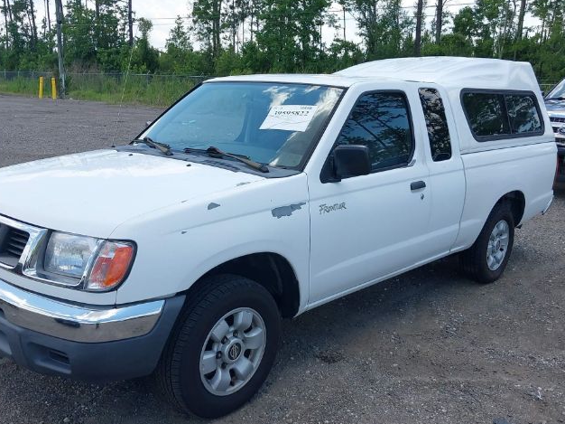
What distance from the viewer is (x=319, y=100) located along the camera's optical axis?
427cm

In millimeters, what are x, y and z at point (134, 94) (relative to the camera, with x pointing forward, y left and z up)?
(32787, 7720, 6126)

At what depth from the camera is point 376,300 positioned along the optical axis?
5.52 m

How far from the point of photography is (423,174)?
4.74 m

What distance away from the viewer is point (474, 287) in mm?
5987

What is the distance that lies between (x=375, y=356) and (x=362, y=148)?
1.55 meters

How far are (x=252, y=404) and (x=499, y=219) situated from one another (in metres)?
3.29

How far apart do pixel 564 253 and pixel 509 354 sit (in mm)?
3154

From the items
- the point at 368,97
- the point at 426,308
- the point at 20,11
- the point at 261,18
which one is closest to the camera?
the point at 368,97

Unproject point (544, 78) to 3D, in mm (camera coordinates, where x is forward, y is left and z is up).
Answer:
(35902, -14751, 7505)

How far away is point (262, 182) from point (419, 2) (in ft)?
124

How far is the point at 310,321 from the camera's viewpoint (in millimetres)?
4978

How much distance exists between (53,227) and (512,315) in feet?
12.8

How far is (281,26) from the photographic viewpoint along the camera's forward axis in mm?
33524

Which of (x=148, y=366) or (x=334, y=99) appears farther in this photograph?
(x=334, y=99)

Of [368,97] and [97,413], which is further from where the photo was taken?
[368,97]

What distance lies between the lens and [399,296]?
5642 millimetres

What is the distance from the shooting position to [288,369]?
4158 mm

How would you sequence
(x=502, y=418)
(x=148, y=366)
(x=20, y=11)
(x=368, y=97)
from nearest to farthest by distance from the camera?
(x=148, y=366), (x=502, y=418), (x=368, y=97), (x=20, y=11)

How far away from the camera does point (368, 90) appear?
444cm

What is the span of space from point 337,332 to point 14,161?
9.09 m

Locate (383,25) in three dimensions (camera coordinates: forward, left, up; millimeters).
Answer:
(40405, -6386, 11807)

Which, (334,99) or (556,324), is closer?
(334,99)
